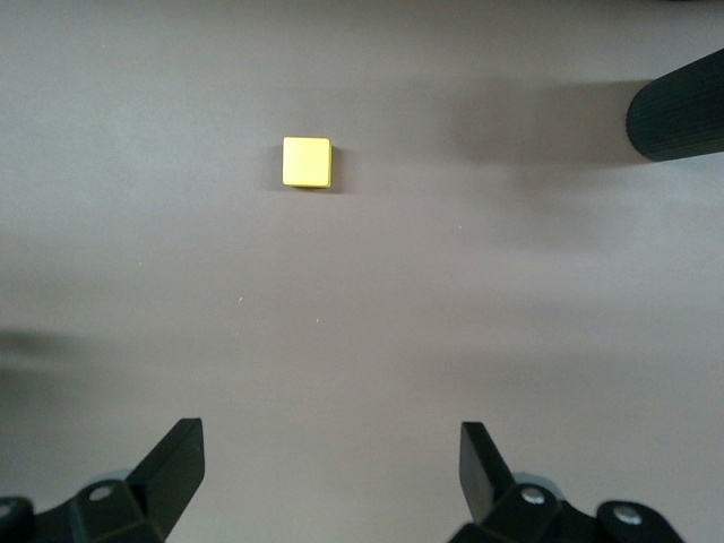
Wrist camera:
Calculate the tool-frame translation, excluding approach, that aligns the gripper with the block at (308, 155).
47 mm to the left, then 150 mm up
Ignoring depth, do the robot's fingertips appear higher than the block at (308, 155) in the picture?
no
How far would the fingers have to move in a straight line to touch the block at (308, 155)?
362 mm
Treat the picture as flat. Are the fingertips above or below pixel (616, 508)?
above
